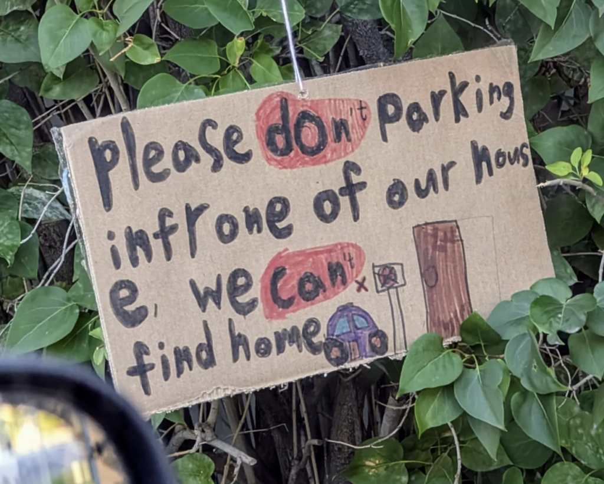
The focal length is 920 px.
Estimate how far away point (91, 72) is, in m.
1.00
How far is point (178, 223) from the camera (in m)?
0.86
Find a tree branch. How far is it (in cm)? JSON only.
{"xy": [568, 182], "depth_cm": 94.9}
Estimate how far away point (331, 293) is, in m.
0.90
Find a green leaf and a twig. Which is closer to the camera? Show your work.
Green leaf: at (42, 320), depth ≈ 97.4 cm
Twig: at (380, 438), depth ≈ 117.4 cm
Compare the depths: 97.4 < 117.4
Answer: green leaf
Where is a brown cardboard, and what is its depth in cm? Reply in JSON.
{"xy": [368, 252], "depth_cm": 89.9}
